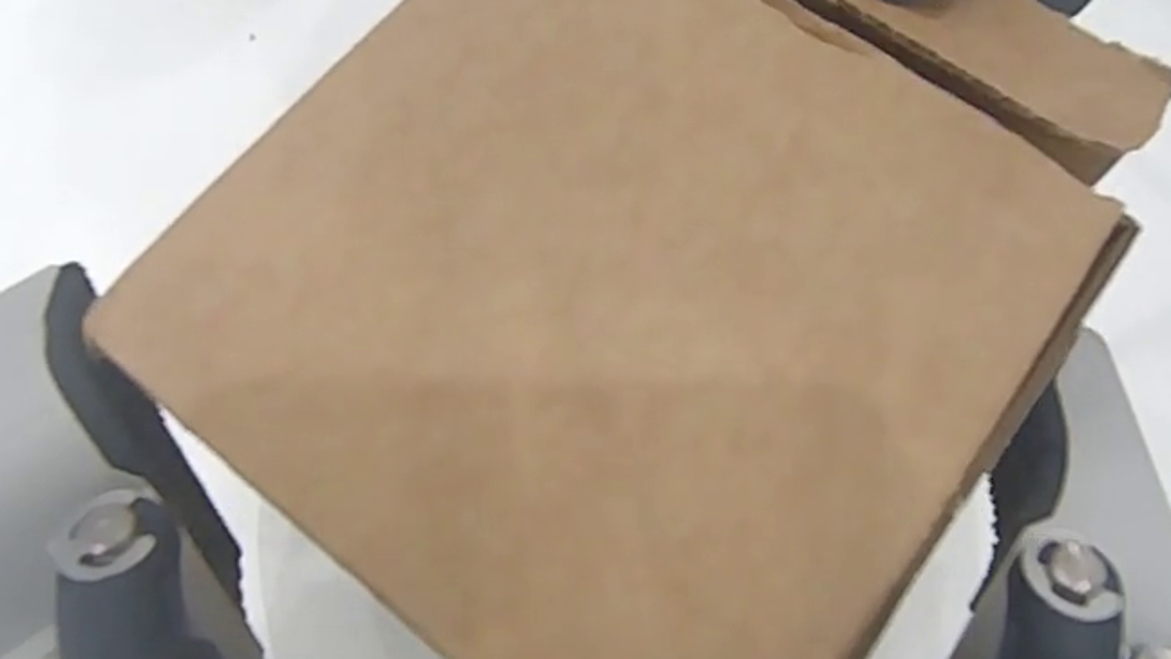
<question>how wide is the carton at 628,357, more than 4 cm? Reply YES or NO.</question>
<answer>YES.</answer>
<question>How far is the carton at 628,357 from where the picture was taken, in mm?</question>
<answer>Roughly 92 mm.</answer>
